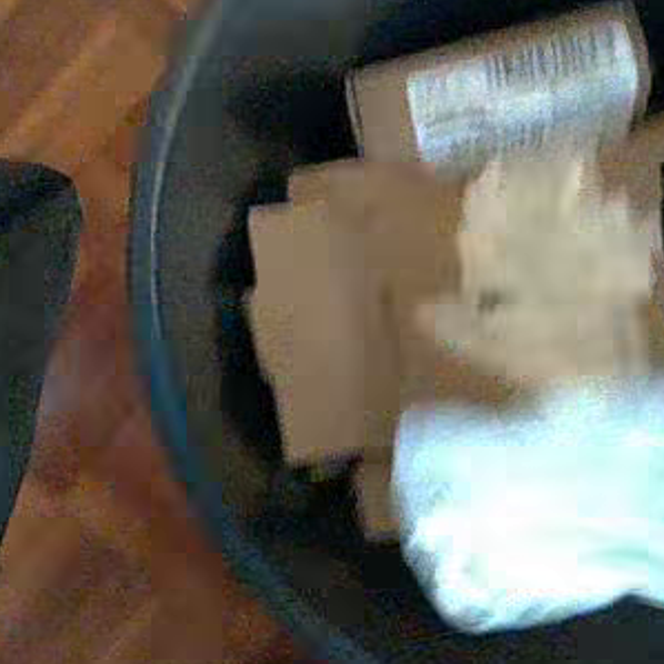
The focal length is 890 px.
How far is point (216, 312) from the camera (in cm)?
31.4
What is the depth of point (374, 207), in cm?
35.1
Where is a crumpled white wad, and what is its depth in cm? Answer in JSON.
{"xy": [562, 505], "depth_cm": 29.6}
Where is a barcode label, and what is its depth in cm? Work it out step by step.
Position in the image: (511, 94)
Edge pixels: (413, 122), (638, 72)
Size in the image = √((638 - 413)² + (122 - 72)²) = 230 px
True size ≈ 9.0 cm
Distance = focal length × true size / size in the image = 890 × 9.0 / 230 = 34.8 cm
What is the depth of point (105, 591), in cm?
58.6
